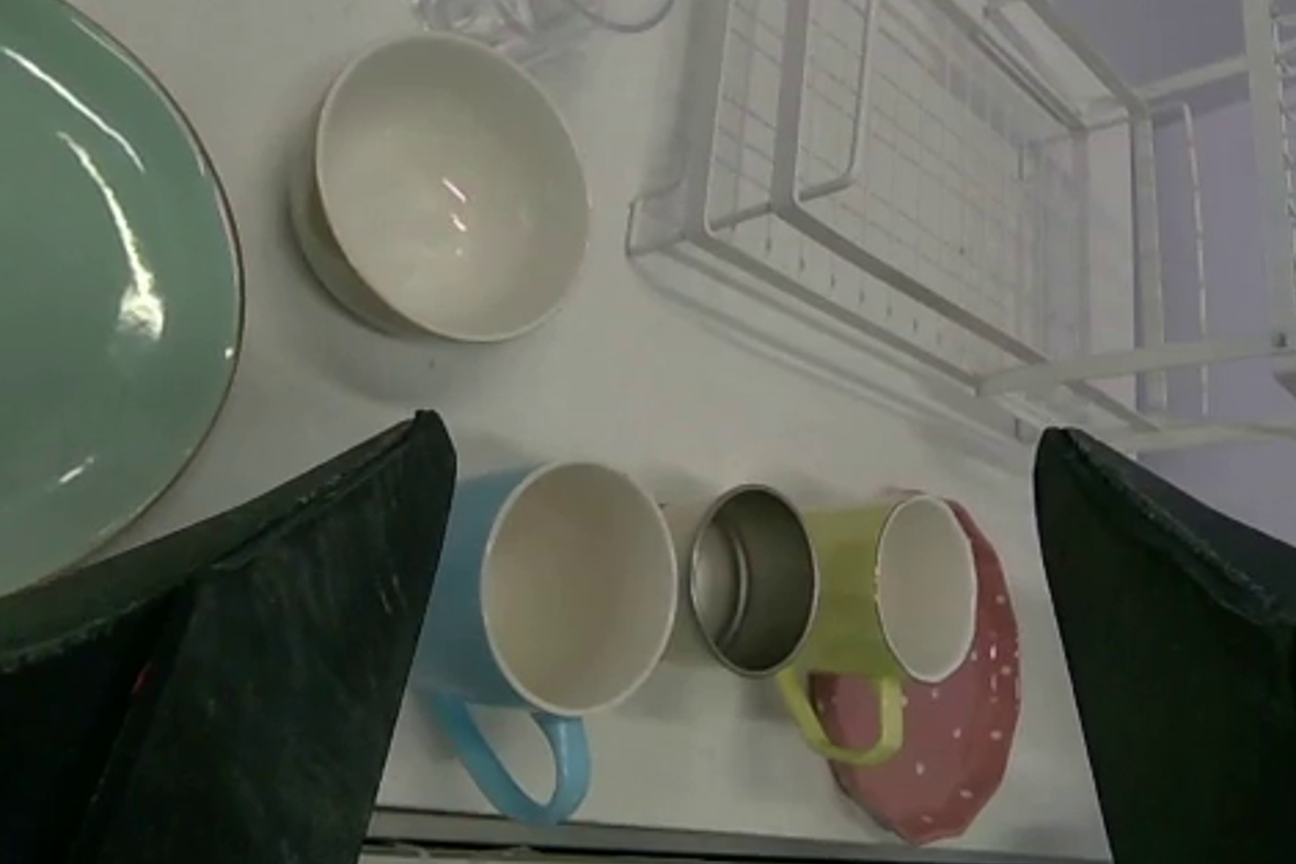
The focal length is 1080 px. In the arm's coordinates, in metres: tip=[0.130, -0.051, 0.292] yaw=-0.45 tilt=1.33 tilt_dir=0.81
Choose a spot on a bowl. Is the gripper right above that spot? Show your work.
Bowl: at (441, 210)
Going straight down, the gripper lands at: (43, 545)
Error right in the picture ~ 0.121 m
Error up in the picture ~ 0.148 m
Picture right, in the arm's axes = (cos(yaw), sin(yaw)) = (cos(-0.45), sin(-0.45)) = (0.900, -0.435)
Picture up, in the arm's axes = (-sin(yaw), cos(yaw)) = (0.435, 0.900)
Move = error right * picture right + error up * picture up = 0.121 * (0.900, -0.435) + 0.148 * (0.435, 0.900) = (0.173, 0.081) m
Goal = tip + move = (0.130, -0.051) + (0.173, 0.081) = (0.303, 0.030) m
Distance to move = sqrt(0.173**2 + 0.081**2) = 0.191 m
Lined up (within 0.02 m)? 0.191 >= 0.02, so no
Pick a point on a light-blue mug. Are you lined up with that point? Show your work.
Light-blue mug: at (551, 612)
Going straight down, the gripper lands at: (43, 545)
Error right in the picture ~ 0.147 m
Error up in the picture ~ -0.015 m
Picture right, in the arm's axes = (cos(yaw), sin(yaw)) = (cos(-0.45), sin(-0.45)) = (0.900, -0.435)
Picture up, in the arm's axes = (-sin(yaw), cos(yaw)) = (0.435, 0.900)
Move = error right * picture right + error up * picture up = 0.147 * (0.900, -0.435) + (-0.015) * (0.435, 0.900) = (0.126, -0.077) m
Goal = tip + move = (0.130, -0.051) + (0.126, -0.077) = (0.256, -0.128) m
Distance to move = sqrt(0.126**2 + (-0.077)**2) = 0.148 m
Lined up (within 0.02 m)? 0.148 >= 0.02, so no
